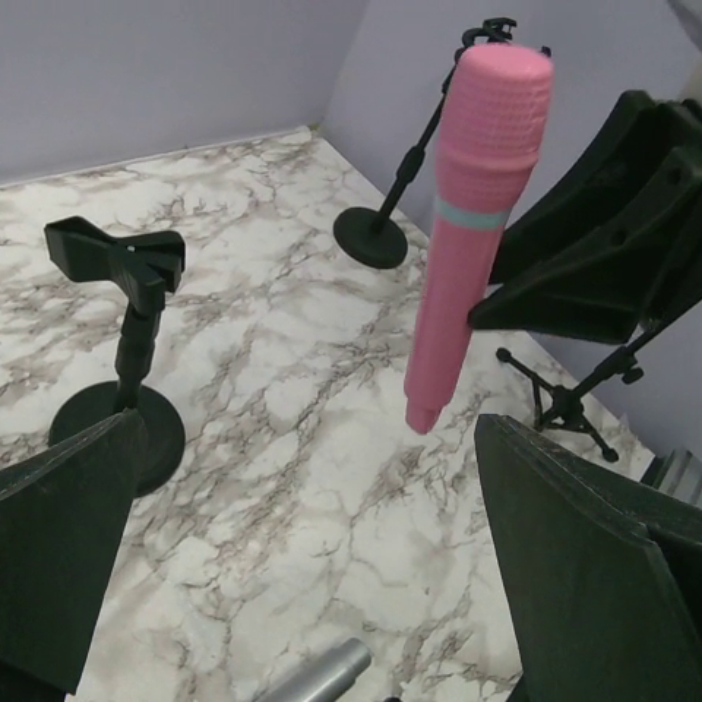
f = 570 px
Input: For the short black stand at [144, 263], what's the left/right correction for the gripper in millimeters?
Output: 103 left
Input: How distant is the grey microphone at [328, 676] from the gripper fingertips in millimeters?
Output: 342
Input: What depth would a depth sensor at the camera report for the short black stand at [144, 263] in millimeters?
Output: 324
